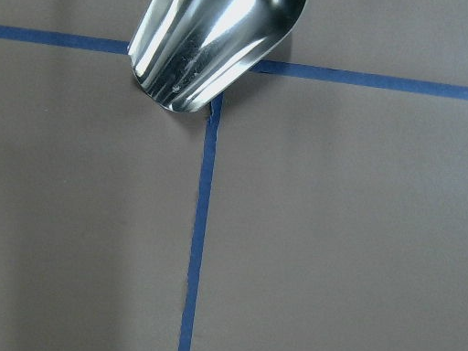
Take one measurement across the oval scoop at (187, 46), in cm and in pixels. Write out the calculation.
True size ≈ 10.8 cm
Edge pixels: (129, 46), (274, 46)
Apparent size = 274 - 129 = 145 px
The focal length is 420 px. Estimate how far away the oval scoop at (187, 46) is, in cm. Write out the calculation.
Depth = focal length × true size / apparent size = 420 × 10.8 / 145 = 31.3 cm
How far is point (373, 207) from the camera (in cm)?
34.5
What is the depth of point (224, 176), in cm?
34.1
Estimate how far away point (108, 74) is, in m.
0.332
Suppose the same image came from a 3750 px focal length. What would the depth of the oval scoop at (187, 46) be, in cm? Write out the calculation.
Depth = focal length × true size / apparent size = 3750 × 10.8 / 145 = 279.3 cm
